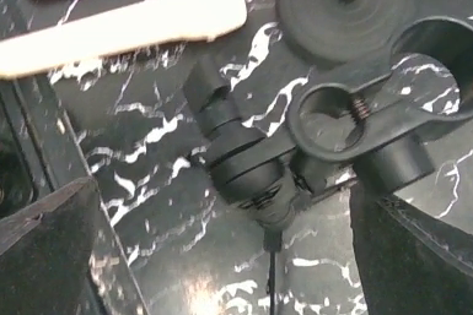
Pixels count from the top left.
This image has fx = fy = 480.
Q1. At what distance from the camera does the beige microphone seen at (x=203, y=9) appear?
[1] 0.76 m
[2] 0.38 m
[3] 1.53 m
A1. [2] 0.38 m

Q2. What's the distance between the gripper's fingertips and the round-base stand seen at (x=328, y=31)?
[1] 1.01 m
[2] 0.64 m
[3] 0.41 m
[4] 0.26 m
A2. [4] 0.26 m

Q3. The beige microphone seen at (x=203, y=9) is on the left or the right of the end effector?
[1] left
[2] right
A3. [1] left

